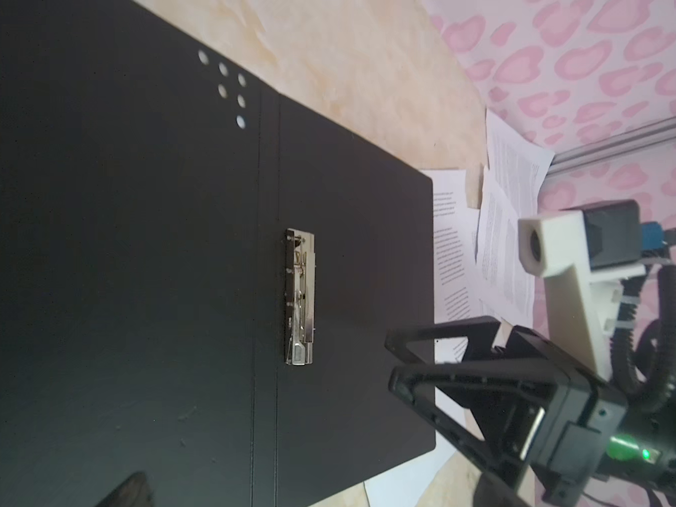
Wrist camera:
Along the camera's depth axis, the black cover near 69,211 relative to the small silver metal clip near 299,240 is closer.
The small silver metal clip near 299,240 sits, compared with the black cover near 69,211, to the right in the photo.
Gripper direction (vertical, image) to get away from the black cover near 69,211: down.
